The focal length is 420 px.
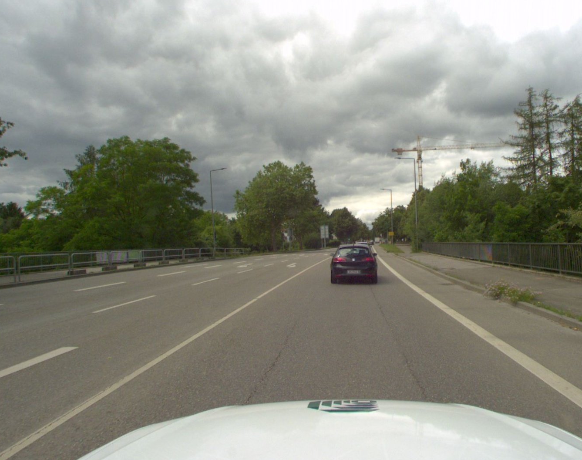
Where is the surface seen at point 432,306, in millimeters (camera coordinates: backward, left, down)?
(-9347, -3272, 1740)

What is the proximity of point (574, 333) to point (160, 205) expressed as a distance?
3926 centimetres

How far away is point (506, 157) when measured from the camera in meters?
37.1

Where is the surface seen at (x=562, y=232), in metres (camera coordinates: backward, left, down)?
(-30.39, -20.97, 0.23)

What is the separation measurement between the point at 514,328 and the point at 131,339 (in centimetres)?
625

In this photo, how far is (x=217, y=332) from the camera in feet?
24.2

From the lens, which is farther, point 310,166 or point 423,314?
point 310,166

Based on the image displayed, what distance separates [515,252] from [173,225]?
34.7 metres

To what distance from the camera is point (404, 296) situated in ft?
37.1

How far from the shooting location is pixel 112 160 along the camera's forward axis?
38.6 m

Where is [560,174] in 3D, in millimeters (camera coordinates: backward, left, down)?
(-32294, -22041, -4505)

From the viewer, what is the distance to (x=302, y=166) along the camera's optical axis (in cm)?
6892

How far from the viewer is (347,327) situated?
7.35 meters

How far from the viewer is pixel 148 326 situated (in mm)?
8235

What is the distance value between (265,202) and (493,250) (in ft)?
151

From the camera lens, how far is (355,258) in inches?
571

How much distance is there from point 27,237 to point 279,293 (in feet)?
130

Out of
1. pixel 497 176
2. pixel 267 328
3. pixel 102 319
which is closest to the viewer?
pixel 267 328

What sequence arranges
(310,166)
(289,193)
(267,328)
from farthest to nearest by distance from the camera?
1. (310,166)
2. (289,193)
3. (267,328)

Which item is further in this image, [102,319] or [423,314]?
[102,319]

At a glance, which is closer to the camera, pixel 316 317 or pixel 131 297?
pixel 316 317

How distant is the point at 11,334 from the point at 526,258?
15634 millimetres

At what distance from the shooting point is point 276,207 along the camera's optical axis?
64.3 metres
